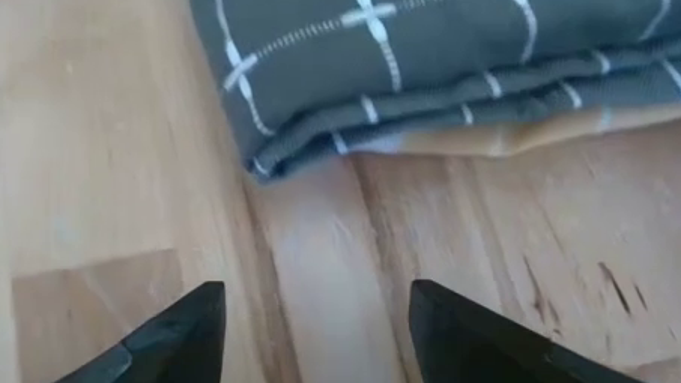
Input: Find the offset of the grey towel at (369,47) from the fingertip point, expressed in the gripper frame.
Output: 0.010m right, 0.055m up, 0.019m forward
